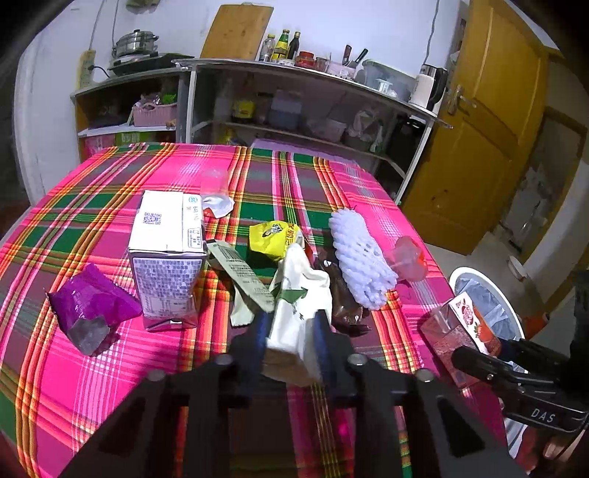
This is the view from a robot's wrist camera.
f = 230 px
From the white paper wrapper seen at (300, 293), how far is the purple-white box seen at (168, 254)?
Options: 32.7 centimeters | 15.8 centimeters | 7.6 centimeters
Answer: 7.6 centimeters
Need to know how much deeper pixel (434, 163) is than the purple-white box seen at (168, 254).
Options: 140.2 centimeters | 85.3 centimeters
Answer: 85.3 centimeters
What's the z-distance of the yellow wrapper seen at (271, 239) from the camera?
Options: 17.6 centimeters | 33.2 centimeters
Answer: 17.6 centimeters
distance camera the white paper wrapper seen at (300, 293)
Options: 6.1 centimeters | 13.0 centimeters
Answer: 13.0 centimeters
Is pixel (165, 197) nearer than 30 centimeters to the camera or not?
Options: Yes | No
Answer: Yes
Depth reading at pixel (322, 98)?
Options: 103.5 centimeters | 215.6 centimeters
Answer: 103.5 centimeters
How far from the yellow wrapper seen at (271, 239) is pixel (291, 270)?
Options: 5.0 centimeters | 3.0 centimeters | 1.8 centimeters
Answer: 5.0 centimeters
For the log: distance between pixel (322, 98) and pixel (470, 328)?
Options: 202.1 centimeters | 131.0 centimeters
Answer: 131.0 centimeters
